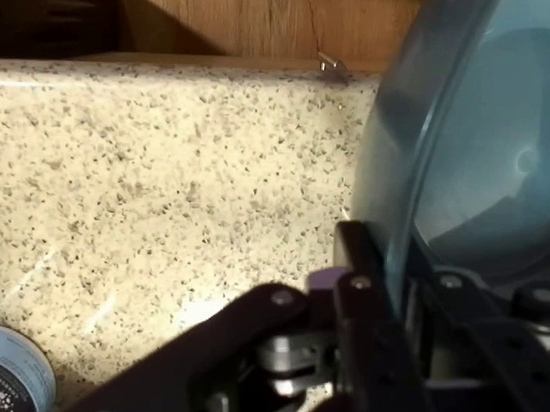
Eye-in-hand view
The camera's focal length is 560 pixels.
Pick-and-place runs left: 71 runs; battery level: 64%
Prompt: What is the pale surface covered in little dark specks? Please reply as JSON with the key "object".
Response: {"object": "countertop"}

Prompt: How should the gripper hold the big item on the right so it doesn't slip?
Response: Pinch its rim firmly between the fingers and keep it steady while lifting.

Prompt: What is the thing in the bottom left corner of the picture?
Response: A round, blue-rimmed container or lid

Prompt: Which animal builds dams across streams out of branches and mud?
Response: Beavers build dams across streams out of branches and mud.

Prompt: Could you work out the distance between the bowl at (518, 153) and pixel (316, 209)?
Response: approximately 13.9 cm

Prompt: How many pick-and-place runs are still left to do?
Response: There are 71 pick-and-place runs left.

